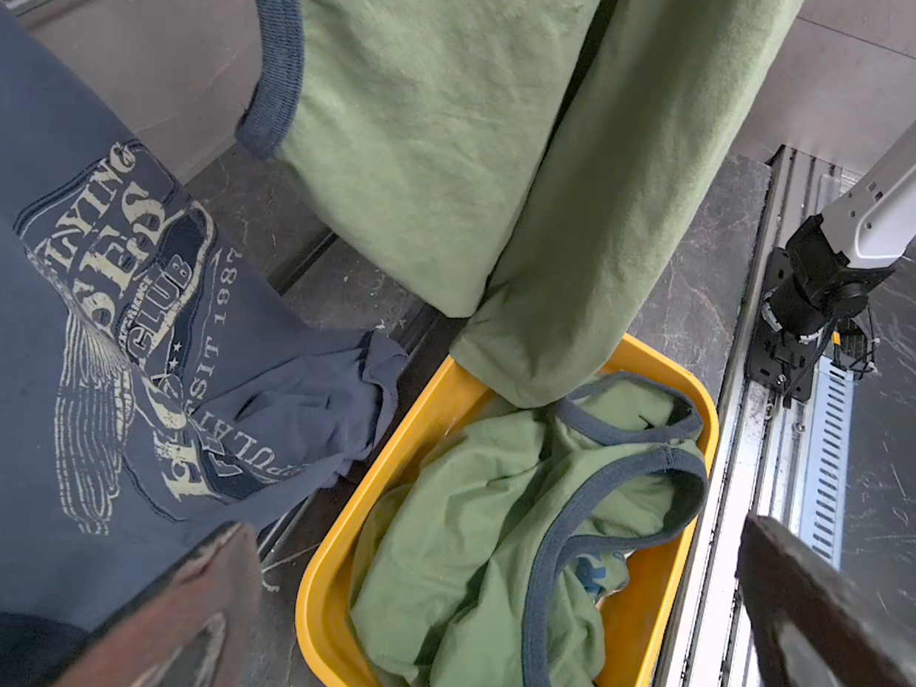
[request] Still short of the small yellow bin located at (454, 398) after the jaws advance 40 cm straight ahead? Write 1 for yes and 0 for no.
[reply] 0
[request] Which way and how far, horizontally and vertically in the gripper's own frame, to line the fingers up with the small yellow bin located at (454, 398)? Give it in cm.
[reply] 4.0 cm to the left; 24.0 cm down.
